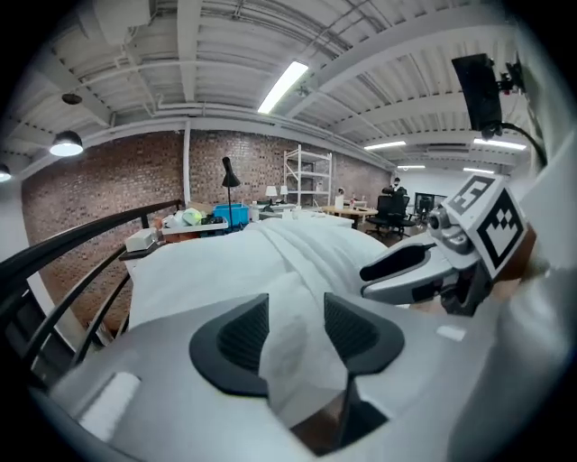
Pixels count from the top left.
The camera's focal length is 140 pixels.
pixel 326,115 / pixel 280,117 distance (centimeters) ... 127
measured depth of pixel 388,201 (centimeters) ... 294
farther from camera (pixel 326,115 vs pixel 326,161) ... pixel 326,161
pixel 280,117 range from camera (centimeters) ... 234
